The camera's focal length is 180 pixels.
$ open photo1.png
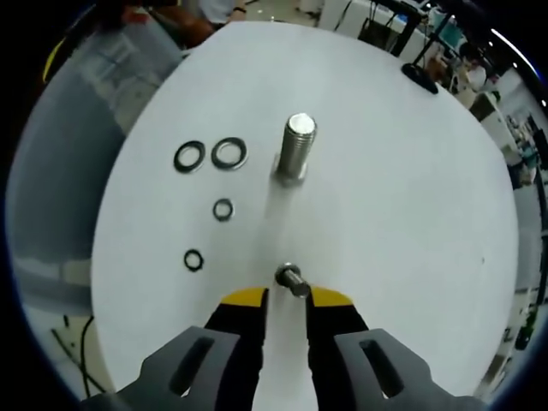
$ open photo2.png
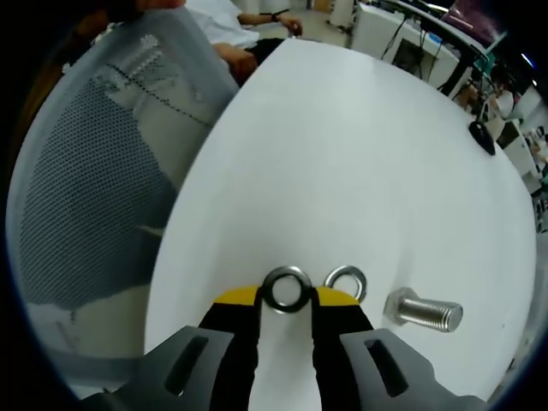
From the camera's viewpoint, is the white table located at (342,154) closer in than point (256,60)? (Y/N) Y
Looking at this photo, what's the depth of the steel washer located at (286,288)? approximately 4.8 inches
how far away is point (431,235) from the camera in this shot approximately 5.1 inches
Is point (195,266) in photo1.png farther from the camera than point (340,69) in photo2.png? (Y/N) N
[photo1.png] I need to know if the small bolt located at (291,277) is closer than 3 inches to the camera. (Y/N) N
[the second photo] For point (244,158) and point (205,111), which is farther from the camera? point (205,111)
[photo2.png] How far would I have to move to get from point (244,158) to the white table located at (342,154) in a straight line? approximately 3.5 inches
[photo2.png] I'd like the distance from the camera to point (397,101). approximately 7.3 inches
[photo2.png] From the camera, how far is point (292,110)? approximately 6.8 inches
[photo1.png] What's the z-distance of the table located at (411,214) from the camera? approximately 6.2 inches
